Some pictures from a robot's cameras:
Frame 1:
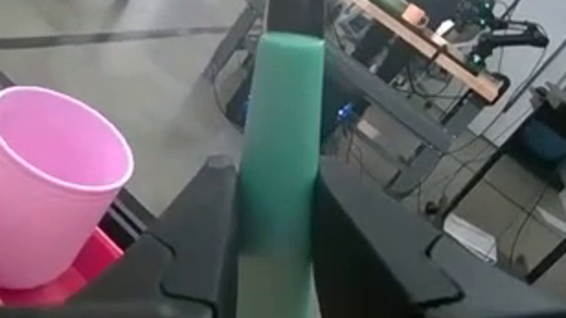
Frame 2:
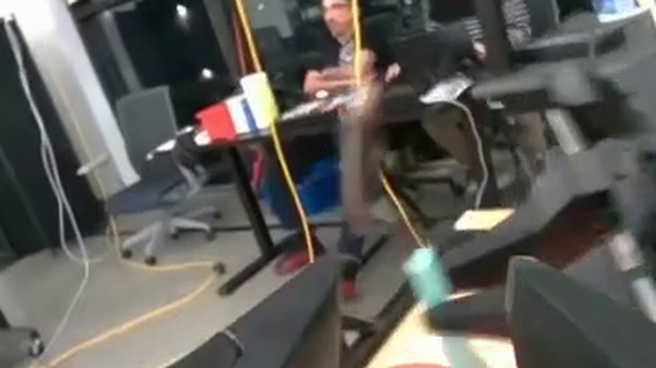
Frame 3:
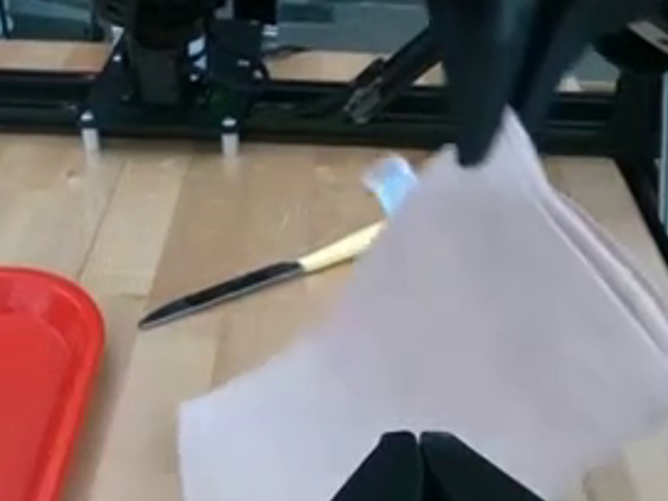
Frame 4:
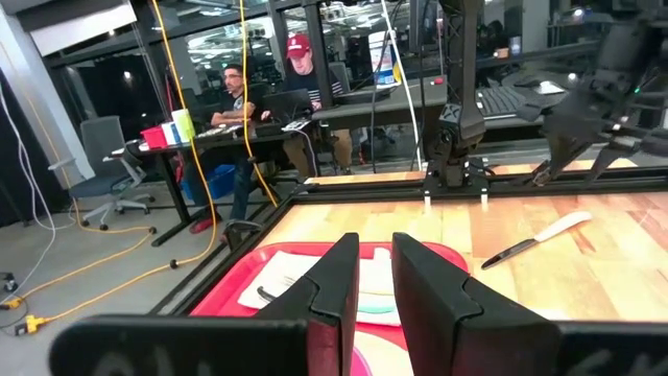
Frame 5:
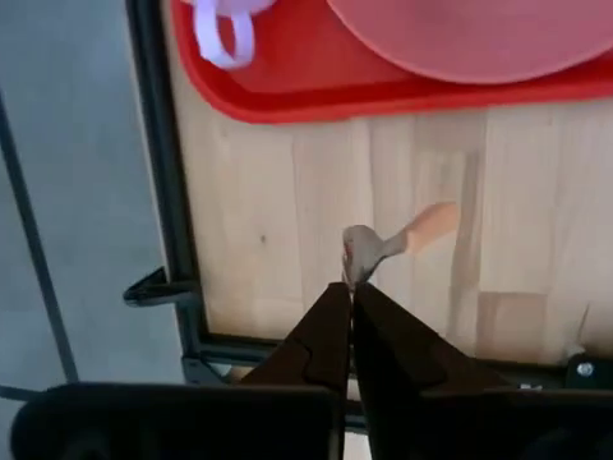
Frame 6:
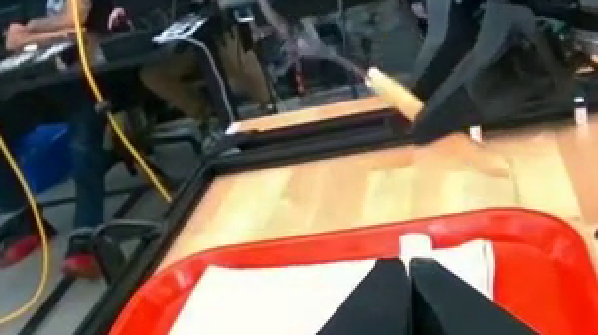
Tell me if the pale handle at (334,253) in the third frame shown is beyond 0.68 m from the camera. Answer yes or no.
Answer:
no
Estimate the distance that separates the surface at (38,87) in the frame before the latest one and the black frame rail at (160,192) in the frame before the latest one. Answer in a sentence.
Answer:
The estimated distance from the black frame rail at (160,192) in the frame before the latest one to the surface at (38,87) in the frame before the latest one is 1.45 m.
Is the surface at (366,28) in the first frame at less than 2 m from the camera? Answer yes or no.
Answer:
no
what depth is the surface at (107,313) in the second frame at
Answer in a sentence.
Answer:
By my estimate, the surface at (107,313) in the second frame is 3.24 m from the camera.
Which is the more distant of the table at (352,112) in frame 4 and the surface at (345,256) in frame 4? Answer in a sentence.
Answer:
Of the table at (352,112) in frame 4 and the surface at (345,256) in frame 4, the more distant from the viewpoint is the table at (352,112) in frame 4.
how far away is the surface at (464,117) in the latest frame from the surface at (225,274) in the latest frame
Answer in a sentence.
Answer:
The distance of the surface at (225,274) in the latest frame from the surface at (464,117) in the latest frame is about 0.29 m.
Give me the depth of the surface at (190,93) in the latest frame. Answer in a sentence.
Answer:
Looking through the camera, the surface at (190,93) in the latest frame is about 2.96 m away.
